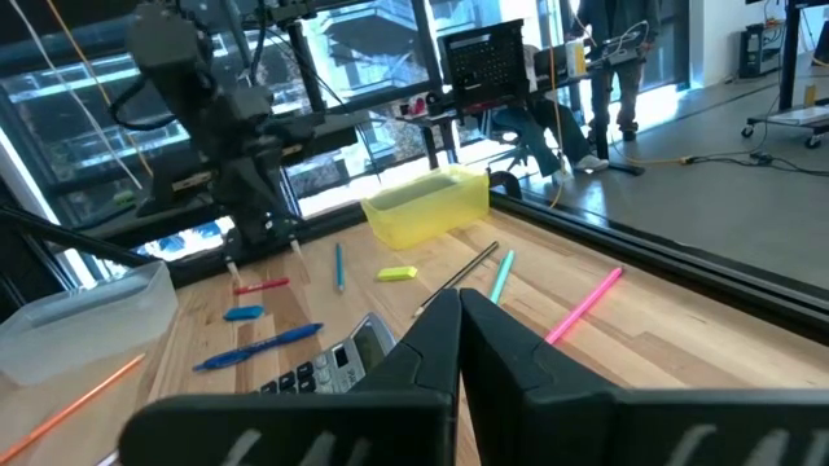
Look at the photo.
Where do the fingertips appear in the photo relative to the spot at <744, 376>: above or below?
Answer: above
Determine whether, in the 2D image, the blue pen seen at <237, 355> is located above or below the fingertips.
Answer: below
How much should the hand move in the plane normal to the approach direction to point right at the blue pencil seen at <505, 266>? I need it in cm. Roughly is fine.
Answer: 9cm to the right and 15cm down
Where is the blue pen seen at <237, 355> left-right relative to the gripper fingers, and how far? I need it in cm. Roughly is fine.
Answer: 21cm to the left
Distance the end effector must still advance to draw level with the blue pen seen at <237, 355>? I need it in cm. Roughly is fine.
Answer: 28cm
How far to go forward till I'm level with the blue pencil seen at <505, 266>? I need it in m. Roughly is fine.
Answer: 0.35m
